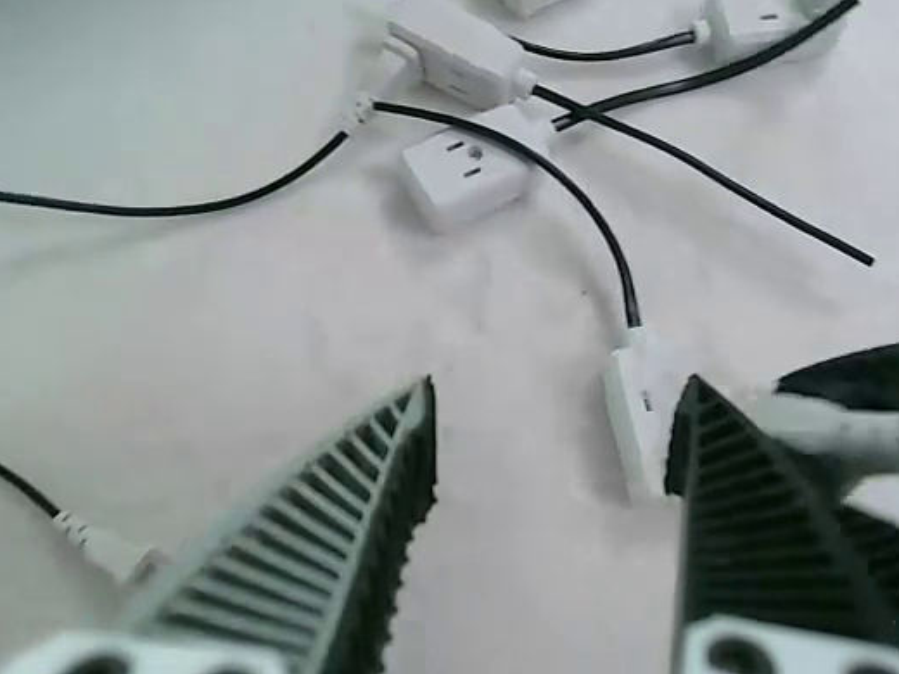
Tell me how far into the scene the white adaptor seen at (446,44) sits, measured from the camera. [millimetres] 284 mm.
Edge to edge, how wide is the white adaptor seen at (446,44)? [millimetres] 30 mm.
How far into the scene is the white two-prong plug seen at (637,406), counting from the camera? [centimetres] 25.4 cm.
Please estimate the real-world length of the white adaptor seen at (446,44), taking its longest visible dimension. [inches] 2.3 in.
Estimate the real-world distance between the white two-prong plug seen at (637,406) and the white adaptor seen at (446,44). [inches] 5.7 in.
